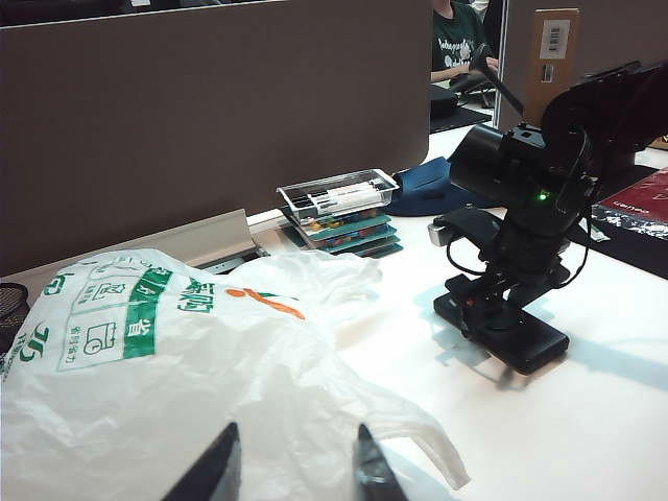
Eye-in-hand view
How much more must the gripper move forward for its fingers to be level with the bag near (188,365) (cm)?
~18.8 cm
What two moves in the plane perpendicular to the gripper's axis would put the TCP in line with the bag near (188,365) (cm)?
left: 10.1 cm; down: 15.3 cm
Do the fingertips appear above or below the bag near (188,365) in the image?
below
